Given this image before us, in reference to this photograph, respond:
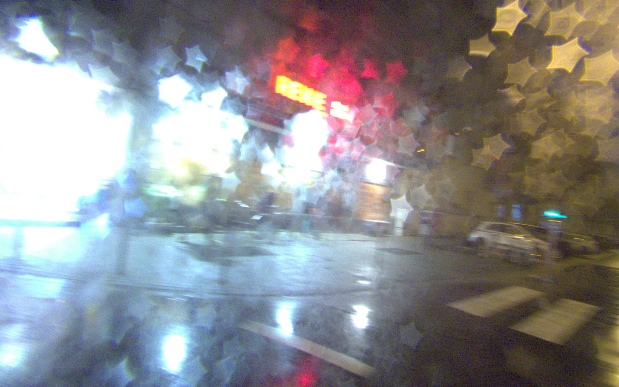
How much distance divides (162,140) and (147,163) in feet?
2.48

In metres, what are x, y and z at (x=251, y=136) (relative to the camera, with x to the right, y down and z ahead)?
(-1.99, -2.12, 10.66)

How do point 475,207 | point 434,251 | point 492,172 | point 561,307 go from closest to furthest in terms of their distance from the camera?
point 561,307 < point 434,251 < point 475,207 < point 492,172

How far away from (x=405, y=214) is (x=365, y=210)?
3154 mm

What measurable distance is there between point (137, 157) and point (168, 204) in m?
1.47

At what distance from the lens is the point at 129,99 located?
8.31m

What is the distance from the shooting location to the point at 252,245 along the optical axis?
28.6ft

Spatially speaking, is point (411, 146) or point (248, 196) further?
point (411, 146)

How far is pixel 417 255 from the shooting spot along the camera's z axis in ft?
36.1

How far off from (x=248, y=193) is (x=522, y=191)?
106 ft

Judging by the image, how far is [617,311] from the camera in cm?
687

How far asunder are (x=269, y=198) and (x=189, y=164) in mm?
2511

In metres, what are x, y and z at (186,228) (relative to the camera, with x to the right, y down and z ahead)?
(-2.96, 0.60, 7.58)

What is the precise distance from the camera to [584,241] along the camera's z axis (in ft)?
84.4

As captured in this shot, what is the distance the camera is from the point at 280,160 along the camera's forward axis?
38.1 feet

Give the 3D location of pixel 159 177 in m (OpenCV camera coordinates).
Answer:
(-4.06, -0.64, 8.55)

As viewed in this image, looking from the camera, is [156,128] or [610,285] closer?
[156,128]

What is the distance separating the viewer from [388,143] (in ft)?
47.7

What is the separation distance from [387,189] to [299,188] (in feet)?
19.2

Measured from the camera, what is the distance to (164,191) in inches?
326

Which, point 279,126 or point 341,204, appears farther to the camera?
point 341,204

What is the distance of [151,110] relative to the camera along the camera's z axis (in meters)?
8.50

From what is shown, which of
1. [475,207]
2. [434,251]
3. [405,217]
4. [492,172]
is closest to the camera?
[434,251]
